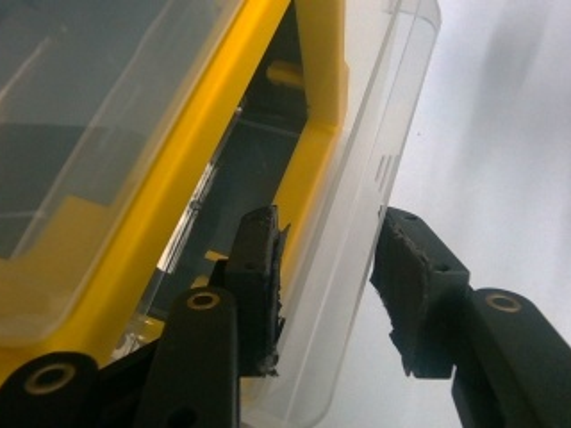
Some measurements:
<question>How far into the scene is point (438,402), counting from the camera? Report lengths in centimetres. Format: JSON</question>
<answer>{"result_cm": 16.1}</answer>
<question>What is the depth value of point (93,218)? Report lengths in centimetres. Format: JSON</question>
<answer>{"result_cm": 6.3}</answer>
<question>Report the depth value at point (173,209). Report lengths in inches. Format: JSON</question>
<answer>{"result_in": 2.9}</answer>
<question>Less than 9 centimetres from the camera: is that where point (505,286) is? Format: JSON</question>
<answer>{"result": false}</answer>
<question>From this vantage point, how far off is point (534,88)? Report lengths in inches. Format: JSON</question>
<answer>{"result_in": 8.2}</answer>
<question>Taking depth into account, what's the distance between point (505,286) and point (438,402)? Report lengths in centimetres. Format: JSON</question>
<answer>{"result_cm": 6.0}</answer>
